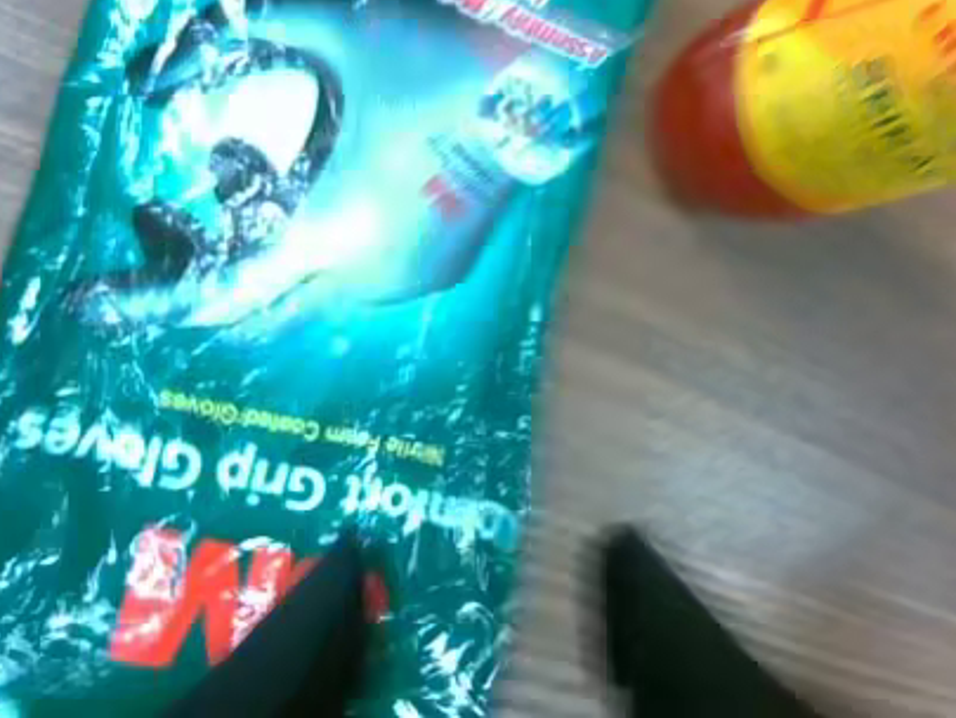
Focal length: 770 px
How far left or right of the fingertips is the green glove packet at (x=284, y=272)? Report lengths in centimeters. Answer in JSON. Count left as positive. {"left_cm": 4.9}
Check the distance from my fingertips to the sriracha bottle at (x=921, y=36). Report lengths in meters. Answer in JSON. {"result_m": 0.128}
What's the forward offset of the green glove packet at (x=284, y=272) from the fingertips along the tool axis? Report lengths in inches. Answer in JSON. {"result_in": 3.6}
